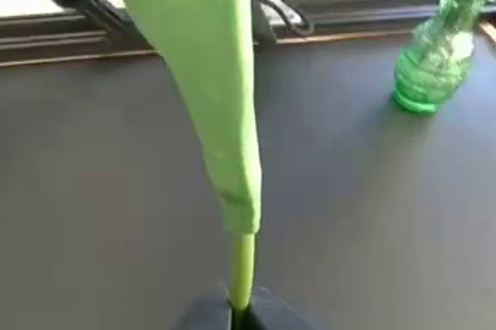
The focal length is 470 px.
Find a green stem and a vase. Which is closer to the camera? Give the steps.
Green stem: at (244, 244), depth ≈ 9.2 cm
Vase: at (437, 56), depth ≈ 48.4 cm
Compare the depths: 9.2 < 48.4
Closer: green stem
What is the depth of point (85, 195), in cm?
44.8
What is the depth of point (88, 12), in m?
0.548
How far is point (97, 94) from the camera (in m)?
0.541
